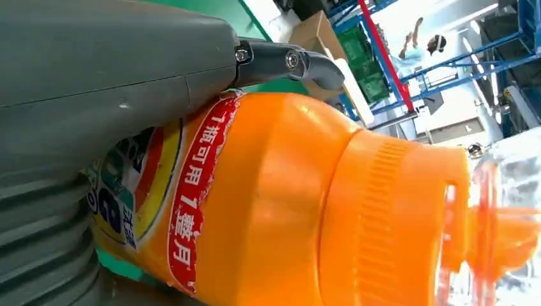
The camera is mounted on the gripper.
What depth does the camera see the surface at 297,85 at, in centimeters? Approx. 84.0 centimeters
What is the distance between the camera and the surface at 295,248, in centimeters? Approx. 11.5 centimeters
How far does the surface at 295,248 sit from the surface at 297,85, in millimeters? Approx. 771 millimeters
